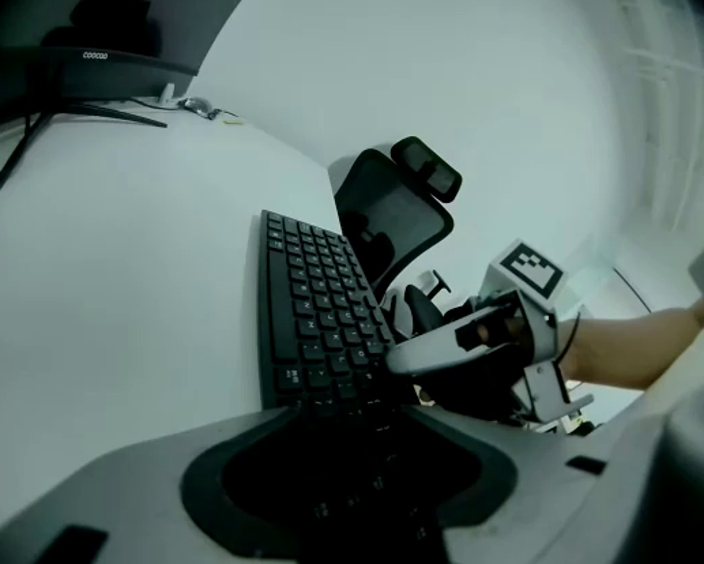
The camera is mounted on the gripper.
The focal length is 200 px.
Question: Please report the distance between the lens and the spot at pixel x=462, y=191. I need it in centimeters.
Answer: Roughly 108.9 centimeters from the viewpoint.

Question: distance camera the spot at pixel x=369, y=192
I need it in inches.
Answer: I'd estimate 35.8 inches.

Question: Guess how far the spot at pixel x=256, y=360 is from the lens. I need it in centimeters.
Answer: Depth: 12.3 centimeters.

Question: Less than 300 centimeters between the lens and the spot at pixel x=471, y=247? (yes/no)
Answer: yes

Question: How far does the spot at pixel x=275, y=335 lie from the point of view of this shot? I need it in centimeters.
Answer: Around 13.2 centimeters.

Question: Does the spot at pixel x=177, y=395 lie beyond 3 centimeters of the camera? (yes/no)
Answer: yes

